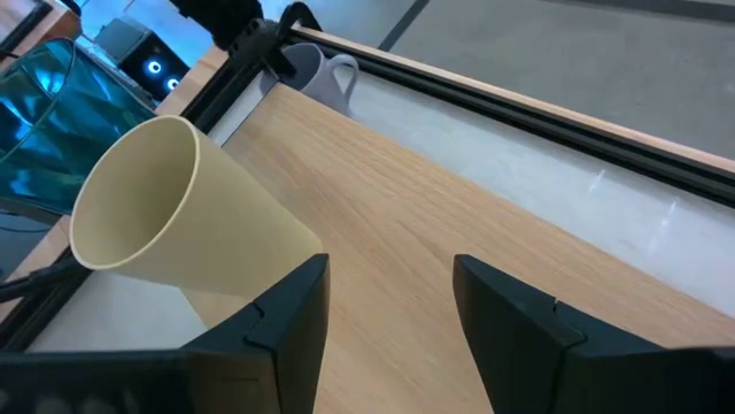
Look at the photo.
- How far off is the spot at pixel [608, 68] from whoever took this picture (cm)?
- 138.9 centimetres
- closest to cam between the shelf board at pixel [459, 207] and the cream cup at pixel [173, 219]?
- the cream cup
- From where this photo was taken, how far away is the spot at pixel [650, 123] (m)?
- 1.234 metres
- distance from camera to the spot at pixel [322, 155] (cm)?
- 30.5 centimetres
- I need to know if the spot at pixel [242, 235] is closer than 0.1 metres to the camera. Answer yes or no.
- no
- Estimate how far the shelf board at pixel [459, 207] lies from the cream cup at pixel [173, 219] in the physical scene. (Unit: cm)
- 16.7 centimetres
